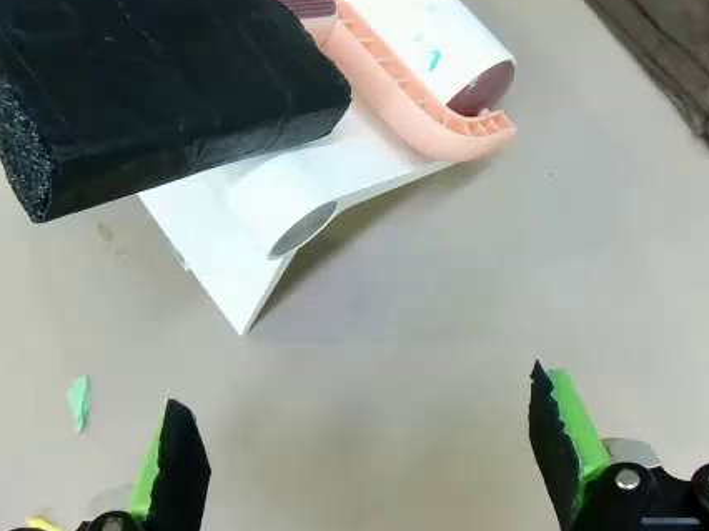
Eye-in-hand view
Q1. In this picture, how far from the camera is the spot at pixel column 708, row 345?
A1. about 22.0 cm

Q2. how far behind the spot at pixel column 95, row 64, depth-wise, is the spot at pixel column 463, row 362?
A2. about 12.5 cm

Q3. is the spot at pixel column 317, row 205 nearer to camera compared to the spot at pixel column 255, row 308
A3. yes

